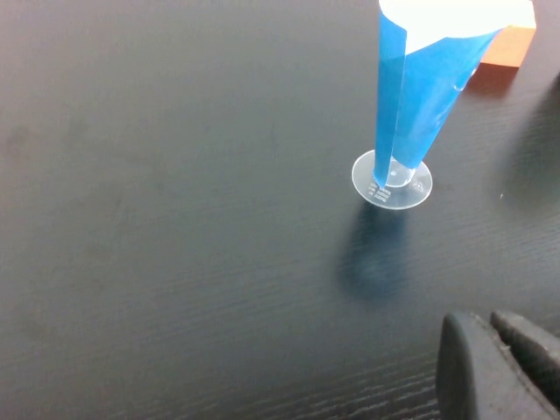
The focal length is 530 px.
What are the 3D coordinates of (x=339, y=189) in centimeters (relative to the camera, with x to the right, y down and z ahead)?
(3.7, -1.7, 34.7)

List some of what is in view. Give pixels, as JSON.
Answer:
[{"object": "cone glass", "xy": [410, 96]}]

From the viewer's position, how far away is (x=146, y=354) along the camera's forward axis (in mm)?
274

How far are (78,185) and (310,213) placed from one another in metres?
0.150

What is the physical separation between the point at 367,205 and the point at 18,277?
0.210m

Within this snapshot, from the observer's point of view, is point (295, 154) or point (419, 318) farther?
point (295, 154)

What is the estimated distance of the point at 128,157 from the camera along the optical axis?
360 millimetres

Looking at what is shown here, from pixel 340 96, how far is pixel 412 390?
8.93 inches

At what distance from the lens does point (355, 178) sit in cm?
35.3

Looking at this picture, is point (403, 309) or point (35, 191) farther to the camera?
point (35, 191)

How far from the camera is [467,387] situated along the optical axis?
95 millimetres

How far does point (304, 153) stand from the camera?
1.203 ft

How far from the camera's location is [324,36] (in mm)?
454

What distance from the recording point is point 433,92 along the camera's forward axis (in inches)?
10.41

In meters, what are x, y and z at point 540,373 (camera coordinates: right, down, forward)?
(0.042, 0.026, 0.088)

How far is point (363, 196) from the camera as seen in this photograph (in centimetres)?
34.3

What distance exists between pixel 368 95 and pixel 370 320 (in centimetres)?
19.1

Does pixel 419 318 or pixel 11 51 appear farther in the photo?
pixel 11 51
